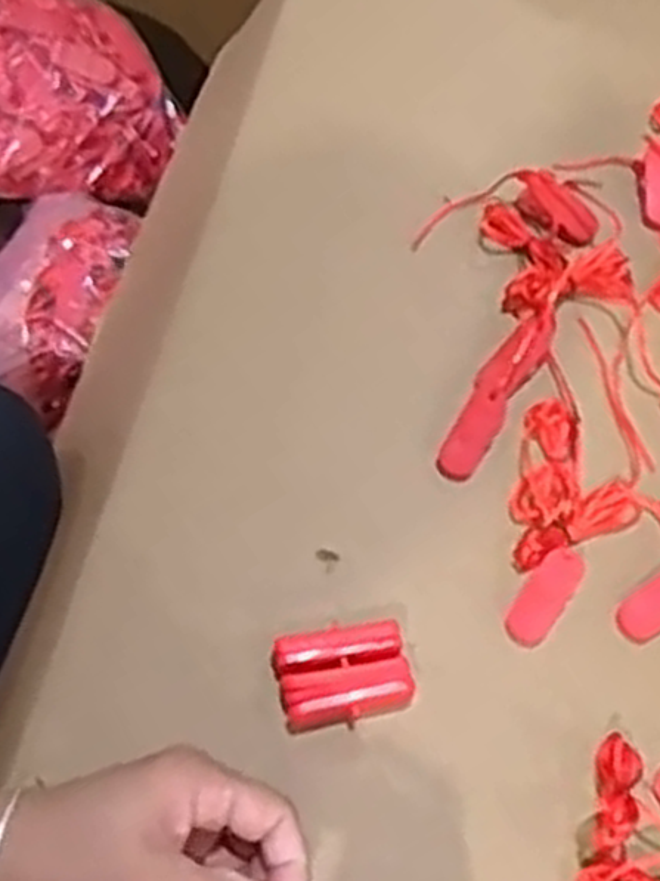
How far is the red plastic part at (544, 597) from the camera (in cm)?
56.9
